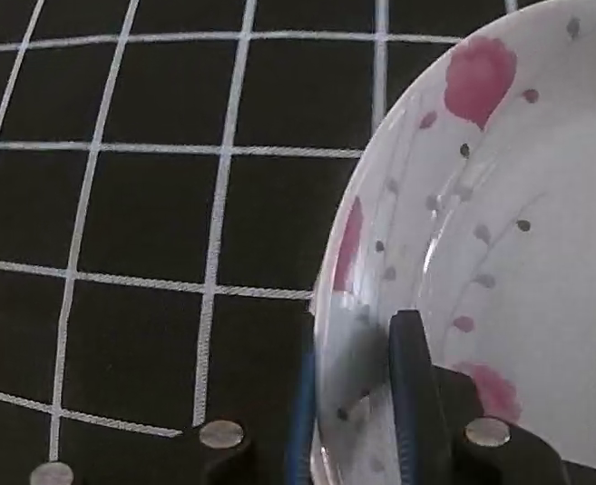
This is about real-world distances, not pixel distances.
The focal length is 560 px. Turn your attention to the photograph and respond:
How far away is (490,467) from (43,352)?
13.3 cm

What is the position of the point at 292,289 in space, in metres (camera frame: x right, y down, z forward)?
(-0.002, 0.013, 0.151)

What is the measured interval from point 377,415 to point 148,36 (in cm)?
14.2

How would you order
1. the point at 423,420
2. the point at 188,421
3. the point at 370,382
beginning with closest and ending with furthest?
the point at 423,420
the point at 370,382
the point at 188,421

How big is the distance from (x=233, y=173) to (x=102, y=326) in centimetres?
6.0

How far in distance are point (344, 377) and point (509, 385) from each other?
4.6 cm

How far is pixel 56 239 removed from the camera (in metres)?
0.163

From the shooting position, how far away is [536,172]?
5.33 inches

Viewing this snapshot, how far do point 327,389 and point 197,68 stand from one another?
11.3cm

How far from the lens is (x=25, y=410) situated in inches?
5.93

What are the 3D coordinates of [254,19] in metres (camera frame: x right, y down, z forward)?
(-0.016, -0.074, 0.175)

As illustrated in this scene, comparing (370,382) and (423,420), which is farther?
(370,382)

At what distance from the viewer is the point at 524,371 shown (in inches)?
5.11

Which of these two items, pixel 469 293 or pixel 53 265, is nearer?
pixel 469 293

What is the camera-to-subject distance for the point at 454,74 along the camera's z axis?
0.406 ft

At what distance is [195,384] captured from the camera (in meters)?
0.148

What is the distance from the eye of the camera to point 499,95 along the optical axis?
13.0 cm

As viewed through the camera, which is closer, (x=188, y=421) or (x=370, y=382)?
(x=370, y=382)

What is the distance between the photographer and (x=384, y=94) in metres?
0.163

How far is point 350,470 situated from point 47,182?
0.128 metres

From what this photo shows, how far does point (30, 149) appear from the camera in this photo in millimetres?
172

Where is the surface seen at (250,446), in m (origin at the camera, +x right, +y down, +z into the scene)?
(-0.007, 0.031, 0.079)

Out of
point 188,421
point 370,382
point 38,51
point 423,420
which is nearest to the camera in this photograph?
point 423,420
